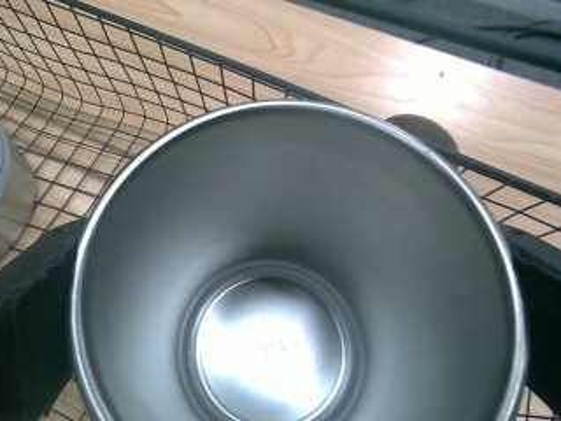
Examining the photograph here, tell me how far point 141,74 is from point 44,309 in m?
0.200

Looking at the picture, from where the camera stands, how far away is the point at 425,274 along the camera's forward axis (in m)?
0.087

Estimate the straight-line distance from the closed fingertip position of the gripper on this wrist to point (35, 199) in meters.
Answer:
0.143

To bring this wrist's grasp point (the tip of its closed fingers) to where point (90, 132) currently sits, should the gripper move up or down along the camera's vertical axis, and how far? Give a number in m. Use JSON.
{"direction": "up", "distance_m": 0.050}

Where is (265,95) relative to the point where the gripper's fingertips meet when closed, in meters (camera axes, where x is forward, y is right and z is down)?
(0.115, -0.008, -0.075)

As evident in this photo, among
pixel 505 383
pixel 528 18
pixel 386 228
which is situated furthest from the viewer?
pixel 528 18

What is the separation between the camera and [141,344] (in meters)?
0.080

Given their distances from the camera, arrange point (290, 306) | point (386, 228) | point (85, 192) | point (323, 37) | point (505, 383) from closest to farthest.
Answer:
point (505, 383), point (386, 228), point (290, 306), point (85, 192), point (323, 37)

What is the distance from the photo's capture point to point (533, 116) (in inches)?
9.57

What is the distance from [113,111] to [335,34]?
0.506 ft

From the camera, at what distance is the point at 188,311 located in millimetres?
100

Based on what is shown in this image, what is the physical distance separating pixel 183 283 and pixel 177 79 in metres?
0.170

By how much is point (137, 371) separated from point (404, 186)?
6.8cm

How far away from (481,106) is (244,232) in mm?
207

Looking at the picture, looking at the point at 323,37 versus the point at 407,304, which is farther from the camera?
the point at 323,37

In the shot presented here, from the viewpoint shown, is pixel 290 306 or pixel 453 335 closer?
pixel 453 335

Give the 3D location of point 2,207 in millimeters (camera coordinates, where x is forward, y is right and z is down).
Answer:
(155, -121, -1)

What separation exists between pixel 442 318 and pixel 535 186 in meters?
0.068

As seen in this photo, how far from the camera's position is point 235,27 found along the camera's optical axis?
0.254m

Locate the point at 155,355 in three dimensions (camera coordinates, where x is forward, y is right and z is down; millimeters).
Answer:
(84, -28, 33)

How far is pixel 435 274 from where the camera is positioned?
0.279 feet

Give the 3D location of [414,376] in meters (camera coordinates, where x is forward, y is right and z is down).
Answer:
(0.086, 0.029, 0.036)

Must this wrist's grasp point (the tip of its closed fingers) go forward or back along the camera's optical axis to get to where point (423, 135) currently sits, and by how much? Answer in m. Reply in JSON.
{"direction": "forward", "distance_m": 0.116}

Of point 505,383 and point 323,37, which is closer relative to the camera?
point 505,383

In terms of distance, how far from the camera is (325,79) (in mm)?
240

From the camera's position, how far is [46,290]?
6.1 cm

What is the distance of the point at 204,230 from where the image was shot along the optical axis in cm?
9.3
